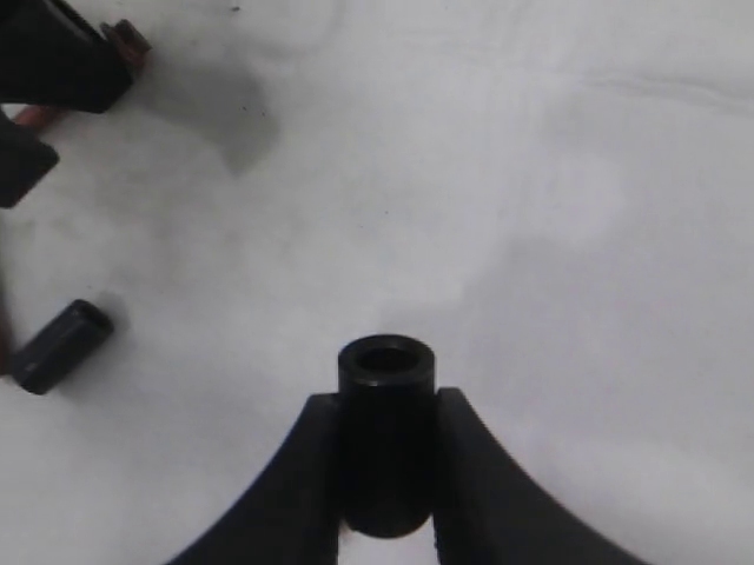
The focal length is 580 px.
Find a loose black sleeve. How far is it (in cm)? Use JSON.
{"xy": [60, 345], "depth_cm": 21.1}
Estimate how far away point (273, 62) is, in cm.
22.5
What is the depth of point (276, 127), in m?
0.224
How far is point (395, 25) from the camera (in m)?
0.226
